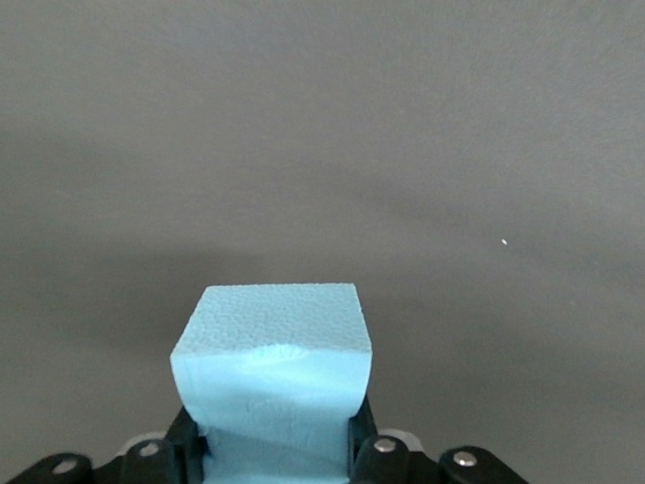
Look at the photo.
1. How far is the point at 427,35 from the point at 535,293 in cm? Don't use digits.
Sixteen centimetres.
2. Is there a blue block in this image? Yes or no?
Yes.
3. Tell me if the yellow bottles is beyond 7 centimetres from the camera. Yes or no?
Yellow bottles not visible.
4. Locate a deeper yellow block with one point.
No deeper yellow block visible.
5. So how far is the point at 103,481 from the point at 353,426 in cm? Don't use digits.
Seven centimetres.
